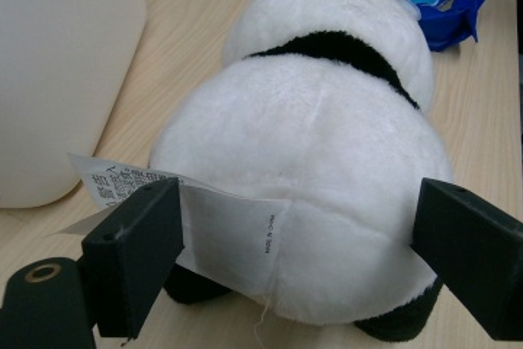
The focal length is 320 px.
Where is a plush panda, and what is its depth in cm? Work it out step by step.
Location: (302, 128)
Opposite edges: (154, 147), (451, 176)
Apparent size = sqrt((451 - 154)^2 + (176 - 147)^2) = 298 px
Actual size ≈ 10.6 cm
Depth = focal length * actual size / apparent size = 320 * 10.6 / 298 = 11.4 cm
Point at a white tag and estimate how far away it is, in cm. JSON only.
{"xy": [233, 223], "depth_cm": 9.2}
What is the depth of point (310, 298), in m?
0.10
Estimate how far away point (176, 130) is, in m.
0.11
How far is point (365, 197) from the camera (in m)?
0.09
